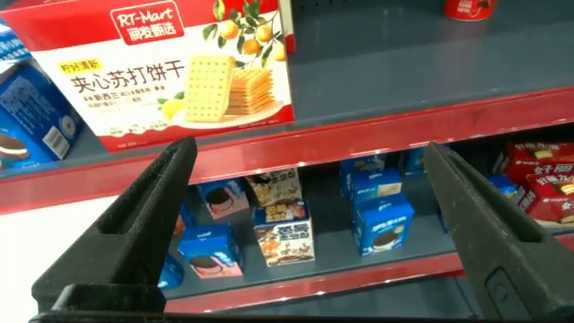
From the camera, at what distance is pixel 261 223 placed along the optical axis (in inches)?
21.13

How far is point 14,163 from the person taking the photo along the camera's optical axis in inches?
12.03

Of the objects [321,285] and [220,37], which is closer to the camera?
[220,37]

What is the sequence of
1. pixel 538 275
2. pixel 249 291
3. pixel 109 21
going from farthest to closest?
pixel 249 291 → pixel 109 21 → pixel 538 275

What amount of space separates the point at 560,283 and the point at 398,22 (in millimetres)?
464

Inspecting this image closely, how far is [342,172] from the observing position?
0.707 m

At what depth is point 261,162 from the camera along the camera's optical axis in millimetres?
311

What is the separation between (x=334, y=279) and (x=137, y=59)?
55.5 centimetres

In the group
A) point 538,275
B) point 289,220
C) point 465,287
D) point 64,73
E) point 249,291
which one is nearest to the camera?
point 538,275

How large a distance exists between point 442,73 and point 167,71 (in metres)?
0.300

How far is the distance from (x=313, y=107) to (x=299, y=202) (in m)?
0.269

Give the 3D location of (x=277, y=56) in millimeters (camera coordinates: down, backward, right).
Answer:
(-93, -246, -8)

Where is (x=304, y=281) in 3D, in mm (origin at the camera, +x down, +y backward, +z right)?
(240, -626, 37)

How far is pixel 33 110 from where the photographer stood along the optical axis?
0.288 meters

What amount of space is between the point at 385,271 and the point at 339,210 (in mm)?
167

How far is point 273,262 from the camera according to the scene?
0.638 metres

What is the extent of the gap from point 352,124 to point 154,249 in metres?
0.247

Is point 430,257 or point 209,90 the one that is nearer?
point 209,90

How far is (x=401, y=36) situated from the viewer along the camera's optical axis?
41.8 cm

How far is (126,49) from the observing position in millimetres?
230

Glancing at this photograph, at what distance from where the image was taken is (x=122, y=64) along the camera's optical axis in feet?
0.782

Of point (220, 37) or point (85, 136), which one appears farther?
point (85, 136)

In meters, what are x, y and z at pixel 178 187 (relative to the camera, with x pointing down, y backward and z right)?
(0.007, -0.111, -0.040)
